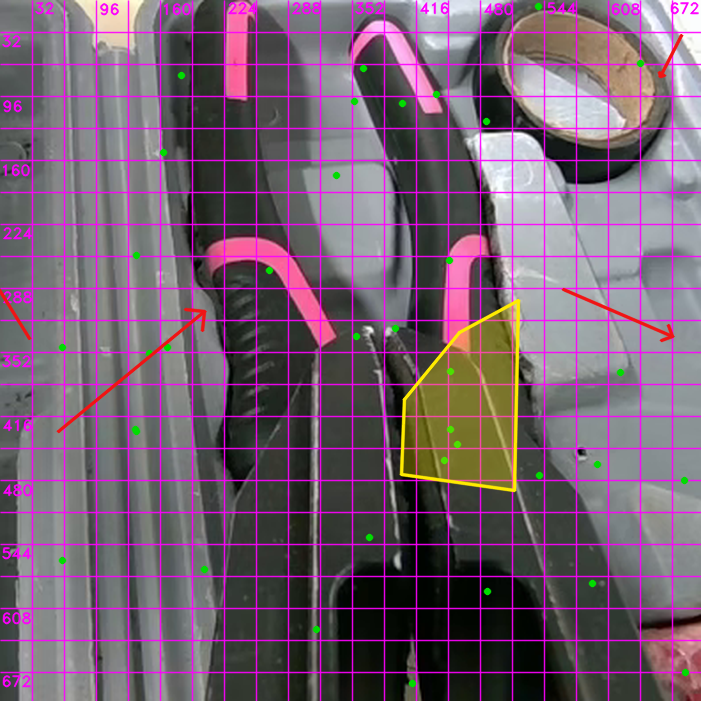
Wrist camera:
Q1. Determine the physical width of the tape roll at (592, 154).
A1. 38 mm

